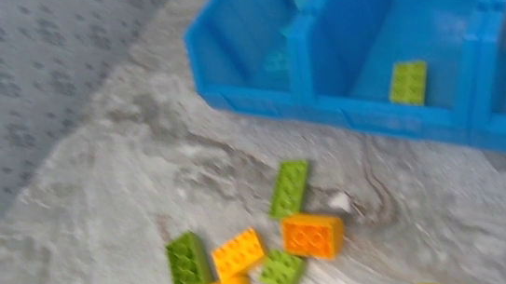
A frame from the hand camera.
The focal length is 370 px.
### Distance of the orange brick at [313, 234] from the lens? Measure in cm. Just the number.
31.5

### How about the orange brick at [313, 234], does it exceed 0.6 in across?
yep

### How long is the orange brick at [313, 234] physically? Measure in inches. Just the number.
2.1

